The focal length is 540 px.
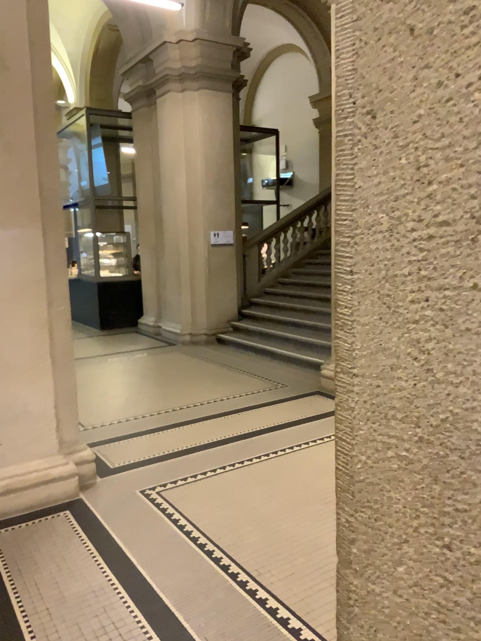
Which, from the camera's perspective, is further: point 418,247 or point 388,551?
point 388,551

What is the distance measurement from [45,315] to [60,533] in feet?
4.29

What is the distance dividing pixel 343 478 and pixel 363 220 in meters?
0.19

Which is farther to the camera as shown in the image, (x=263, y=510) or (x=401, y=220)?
(x=263, y=510)

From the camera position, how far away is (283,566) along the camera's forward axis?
8.77ft

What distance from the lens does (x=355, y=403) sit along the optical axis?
0.40m

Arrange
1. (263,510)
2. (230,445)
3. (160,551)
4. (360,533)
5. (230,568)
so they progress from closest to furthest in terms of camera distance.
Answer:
1. (360,533)
2. (230,568)
3. (160,551)
4. (263,510)
5. (230,445)

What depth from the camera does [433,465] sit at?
1.13 ft

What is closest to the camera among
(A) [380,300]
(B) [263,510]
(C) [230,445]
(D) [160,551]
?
(A) [380,300]

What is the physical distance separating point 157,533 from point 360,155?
9.89 ft

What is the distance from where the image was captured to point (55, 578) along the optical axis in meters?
2.63

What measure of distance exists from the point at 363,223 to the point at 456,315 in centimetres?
9

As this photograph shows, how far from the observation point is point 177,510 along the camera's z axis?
326cm

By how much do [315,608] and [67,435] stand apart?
6.65 feet

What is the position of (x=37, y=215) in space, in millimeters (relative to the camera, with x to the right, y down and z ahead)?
(-1226, -596, 3258)

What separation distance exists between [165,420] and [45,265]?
2.00m

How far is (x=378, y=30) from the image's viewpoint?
35 centimetres

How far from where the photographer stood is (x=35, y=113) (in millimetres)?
3207

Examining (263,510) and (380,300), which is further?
(263,510)

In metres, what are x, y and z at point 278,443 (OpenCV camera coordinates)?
(0.31, 1.04, 4.30)

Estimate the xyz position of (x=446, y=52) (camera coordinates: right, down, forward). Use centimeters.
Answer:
(12, -15, 31)

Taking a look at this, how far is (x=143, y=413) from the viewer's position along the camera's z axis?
4980 millimetres

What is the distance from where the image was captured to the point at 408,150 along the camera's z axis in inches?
13.3
